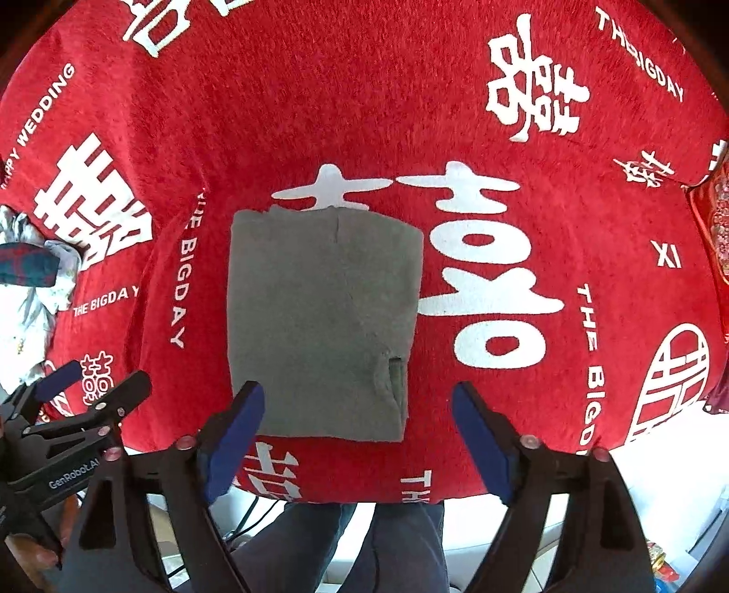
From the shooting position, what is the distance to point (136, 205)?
42.7 cm

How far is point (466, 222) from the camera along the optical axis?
34.3 centimetres

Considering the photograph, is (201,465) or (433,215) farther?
(433,215)

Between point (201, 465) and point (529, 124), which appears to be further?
point (529, 124)

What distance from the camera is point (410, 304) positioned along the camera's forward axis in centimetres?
28.9

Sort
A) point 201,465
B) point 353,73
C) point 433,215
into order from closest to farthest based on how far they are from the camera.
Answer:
point 201,465, point 353,73, point 433,215

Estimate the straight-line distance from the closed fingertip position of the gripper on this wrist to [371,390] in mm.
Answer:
158

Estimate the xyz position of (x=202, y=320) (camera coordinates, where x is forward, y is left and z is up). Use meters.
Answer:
(0.372, 0.231, -0.015)

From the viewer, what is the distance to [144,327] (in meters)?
0.42

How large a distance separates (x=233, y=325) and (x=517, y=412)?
359mm

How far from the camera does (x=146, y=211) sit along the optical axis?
17.80 inches

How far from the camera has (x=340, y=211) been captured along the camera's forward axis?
0.33 m

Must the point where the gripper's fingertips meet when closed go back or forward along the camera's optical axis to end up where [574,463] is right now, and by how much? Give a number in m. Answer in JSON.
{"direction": "back", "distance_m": 0.067}

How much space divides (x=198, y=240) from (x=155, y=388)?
0.873 ft

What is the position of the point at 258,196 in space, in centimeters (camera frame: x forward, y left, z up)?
(40.9, 16.2, 18.5)

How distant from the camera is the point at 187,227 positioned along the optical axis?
41.8cm

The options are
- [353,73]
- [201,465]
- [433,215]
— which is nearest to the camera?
[201,465]

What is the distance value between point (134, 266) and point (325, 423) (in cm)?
52.4

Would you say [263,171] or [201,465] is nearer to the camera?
[201,465]

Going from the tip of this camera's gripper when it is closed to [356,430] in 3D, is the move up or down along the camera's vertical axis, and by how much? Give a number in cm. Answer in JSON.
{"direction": "down", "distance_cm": 8.8}

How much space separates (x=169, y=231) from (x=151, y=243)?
0.264 ft

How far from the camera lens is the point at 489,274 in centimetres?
32.2

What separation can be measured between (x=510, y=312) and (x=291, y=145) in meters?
0.37

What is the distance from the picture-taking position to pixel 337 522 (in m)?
0.39

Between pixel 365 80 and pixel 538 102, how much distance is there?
0.24m

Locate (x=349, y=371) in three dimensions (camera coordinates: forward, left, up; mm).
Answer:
(282, 9, -62)

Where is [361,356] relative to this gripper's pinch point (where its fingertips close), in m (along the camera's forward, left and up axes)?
(0.150, -0.002, -0.009)
